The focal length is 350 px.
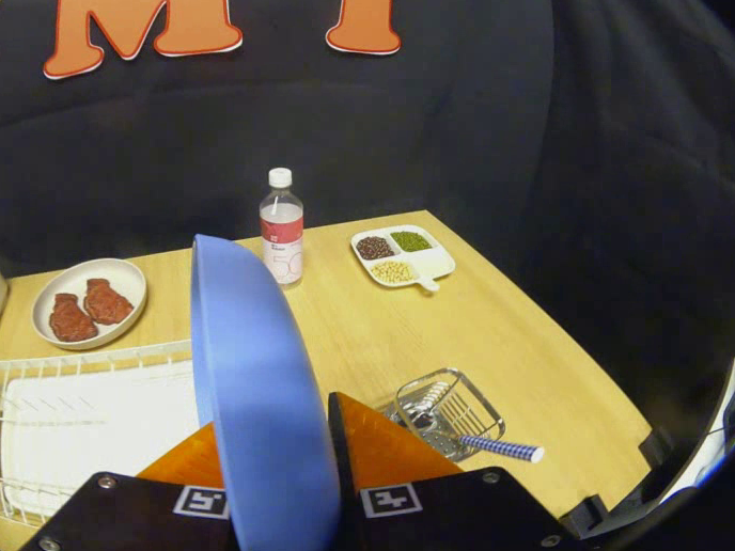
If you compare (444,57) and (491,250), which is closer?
(444,57)

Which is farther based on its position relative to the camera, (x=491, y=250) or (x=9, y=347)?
(x=491, y=250)

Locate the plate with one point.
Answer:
(254, 391)

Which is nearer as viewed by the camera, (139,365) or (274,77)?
(139,365)

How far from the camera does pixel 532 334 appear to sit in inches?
18.52

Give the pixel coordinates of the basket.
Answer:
(452, 412)

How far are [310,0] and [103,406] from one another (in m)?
0.719

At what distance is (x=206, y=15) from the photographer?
0.339 m

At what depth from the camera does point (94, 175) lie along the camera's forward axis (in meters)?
0.433

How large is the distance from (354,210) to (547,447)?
1.992ft

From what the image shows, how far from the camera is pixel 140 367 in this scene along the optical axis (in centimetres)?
32.8

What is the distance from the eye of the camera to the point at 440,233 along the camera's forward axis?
2.228ft

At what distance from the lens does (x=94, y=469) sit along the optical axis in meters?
0.209

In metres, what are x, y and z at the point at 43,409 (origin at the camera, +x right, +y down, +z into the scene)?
(-0.348, 0.189, 0.236)

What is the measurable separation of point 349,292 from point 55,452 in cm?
45.9

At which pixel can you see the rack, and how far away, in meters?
[62,424], 0.233 meters

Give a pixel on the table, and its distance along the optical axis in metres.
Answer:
(521, 337), 0.464 metres

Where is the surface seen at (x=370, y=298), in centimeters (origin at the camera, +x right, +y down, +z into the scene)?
(0.5, 3.8, 50.4)

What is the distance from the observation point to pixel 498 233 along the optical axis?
35.71 inches

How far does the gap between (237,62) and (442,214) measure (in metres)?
0.591

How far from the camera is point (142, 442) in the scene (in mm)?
255
